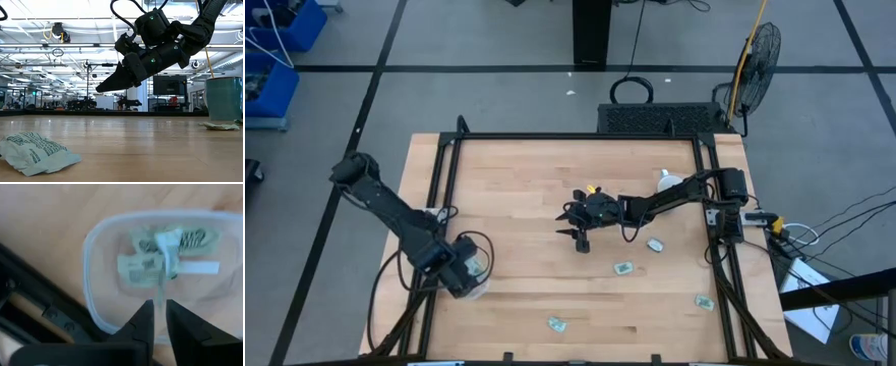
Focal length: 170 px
Report the horizontal and vertical correction that brings the gripper in line with the tub at pixel (99, 305). In millimeters, please. Answer in JSON. Positive means right and down.
=> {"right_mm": -57, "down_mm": 37}
What's the left-right, up-down, front-back correction to get the jaws on the pale green sachet at pixel (161, 258)? In millimeters, please. Answer in JSON. Positive means right and down and forward.
=> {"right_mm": 6, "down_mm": -20, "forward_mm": 45}
